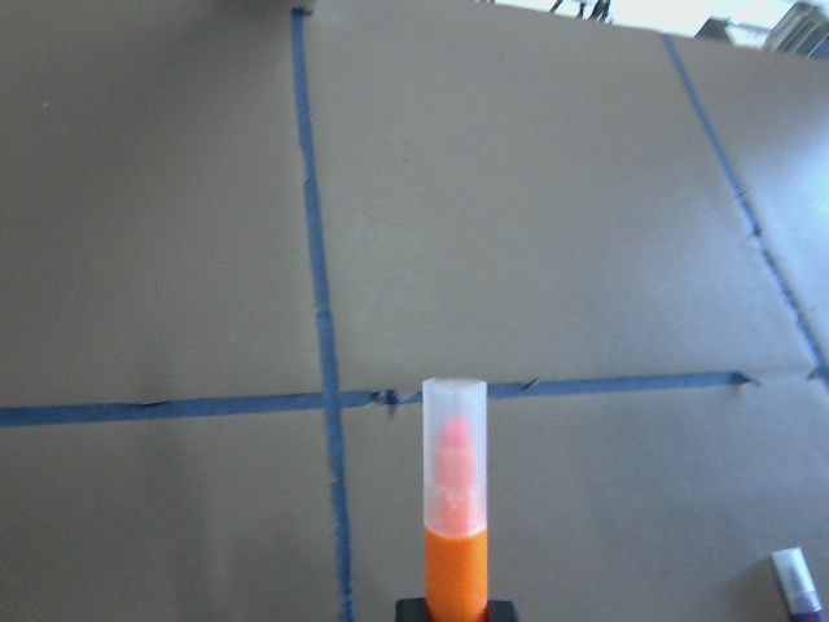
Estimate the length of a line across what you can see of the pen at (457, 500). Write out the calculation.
Actual size ≈ 1.6 cm
Opposite edges: (423, 500), (485, 500)
Size in the image = 485 - 423 = 62 px
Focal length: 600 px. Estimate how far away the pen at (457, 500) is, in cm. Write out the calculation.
Distance = focal length · actual size / size in the image = 600 · 1.6 / 62 = 15.5 cm
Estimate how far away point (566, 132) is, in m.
0.472
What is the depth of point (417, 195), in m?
0.412
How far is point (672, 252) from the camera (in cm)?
44.5
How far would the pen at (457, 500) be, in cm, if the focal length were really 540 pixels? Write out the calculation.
Distance = focal length · actual size / size in the image = 540 · 1.6 / 62 = 13.9 cm
